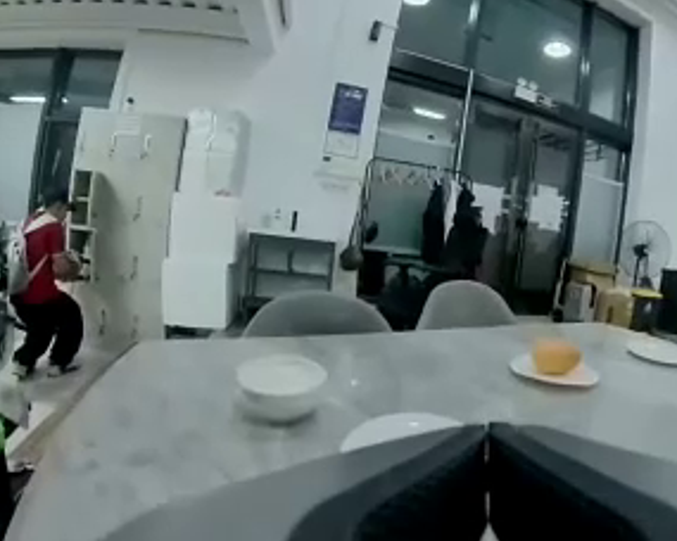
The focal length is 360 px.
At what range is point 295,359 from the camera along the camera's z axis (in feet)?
1.570

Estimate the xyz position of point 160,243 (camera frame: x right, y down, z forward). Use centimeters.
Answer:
(-137.5, -19.4, 286.1)

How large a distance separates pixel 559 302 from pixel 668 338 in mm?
1494

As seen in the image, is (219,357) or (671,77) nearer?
(219,357)

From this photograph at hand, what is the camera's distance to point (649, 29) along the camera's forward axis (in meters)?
3.154

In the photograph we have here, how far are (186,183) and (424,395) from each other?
9.482 feet

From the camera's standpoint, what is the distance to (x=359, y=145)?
3.255m

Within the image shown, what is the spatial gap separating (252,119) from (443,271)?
219.7 centimetres

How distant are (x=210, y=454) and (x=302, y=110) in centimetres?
325.2

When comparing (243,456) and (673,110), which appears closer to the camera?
(243,456)

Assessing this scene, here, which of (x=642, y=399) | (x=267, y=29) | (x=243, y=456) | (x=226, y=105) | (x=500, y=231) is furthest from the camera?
(x=500, y=231)

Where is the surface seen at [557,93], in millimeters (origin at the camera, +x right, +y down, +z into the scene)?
(2588, -2295, 3604)

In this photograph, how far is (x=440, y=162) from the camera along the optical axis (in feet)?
11.810

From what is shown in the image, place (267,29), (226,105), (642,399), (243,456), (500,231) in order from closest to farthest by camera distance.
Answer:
(243,456)
(642,399)
(267,29)
(226,105)
(500,231)

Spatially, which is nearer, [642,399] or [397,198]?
[642,399]

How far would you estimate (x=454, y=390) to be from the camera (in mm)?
491

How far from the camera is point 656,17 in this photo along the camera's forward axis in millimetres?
3050

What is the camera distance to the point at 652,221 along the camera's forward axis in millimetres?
3354

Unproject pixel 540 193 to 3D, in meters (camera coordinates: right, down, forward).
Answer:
(2.329, -0.936, 3.702)

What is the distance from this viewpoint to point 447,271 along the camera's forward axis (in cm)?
210.7

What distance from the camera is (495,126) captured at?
11.785 ft

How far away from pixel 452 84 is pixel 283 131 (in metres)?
1.837

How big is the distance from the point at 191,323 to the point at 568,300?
3.630 metres
